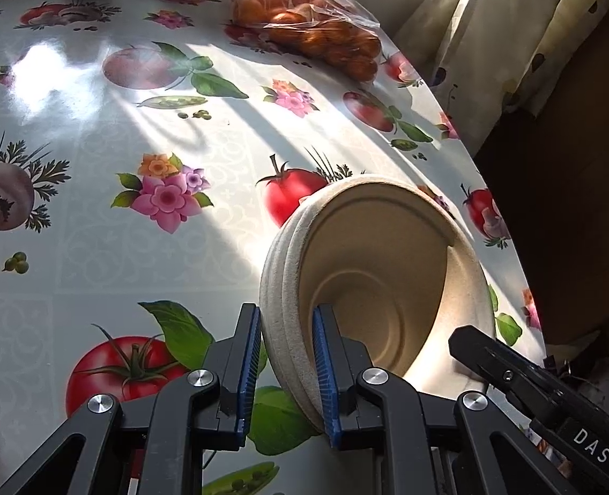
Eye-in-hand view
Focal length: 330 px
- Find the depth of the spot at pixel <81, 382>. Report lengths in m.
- 0.112 metres.
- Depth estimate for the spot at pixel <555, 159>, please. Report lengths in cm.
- 74.7 centimetres.
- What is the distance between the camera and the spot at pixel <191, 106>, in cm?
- 22.7 centimetres.
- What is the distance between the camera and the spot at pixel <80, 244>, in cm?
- 14.1 centimetres.
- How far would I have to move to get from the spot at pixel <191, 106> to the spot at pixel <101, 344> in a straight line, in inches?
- 7.3 inches.
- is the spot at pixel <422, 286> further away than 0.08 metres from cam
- Yep.
